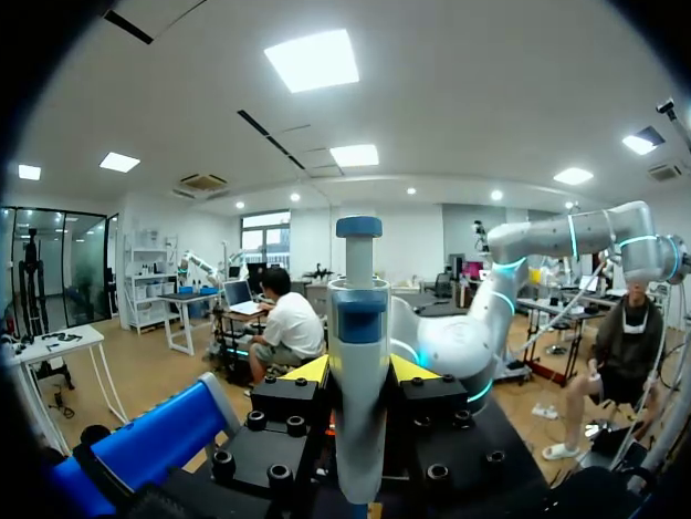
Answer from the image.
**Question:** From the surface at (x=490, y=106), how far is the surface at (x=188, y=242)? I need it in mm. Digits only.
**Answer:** 5684

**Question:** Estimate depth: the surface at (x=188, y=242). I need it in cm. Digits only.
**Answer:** 435.1

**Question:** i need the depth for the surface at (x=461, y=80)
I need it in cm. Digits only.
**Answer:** 134.4

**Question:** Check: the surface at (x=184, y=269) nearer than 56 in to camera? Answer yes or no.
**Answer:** no

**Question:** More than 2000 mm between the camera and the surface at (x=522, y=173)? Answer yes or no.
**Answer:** yes

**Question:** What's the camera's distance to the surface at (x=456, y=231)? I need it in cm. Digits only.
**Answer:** 503.8

